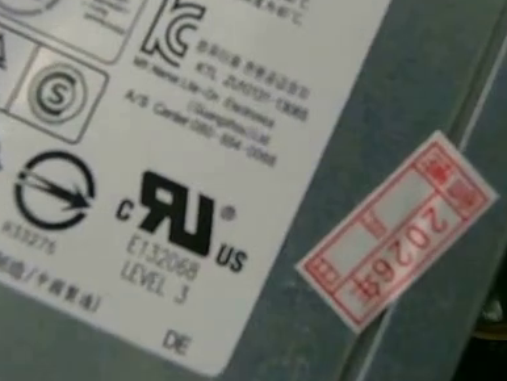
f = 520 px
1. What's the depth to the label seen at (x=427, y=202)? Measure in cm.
It's about 3.9 cm away.
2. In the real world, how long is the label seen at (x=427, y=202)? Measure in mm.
It measures roughly 15 mm.
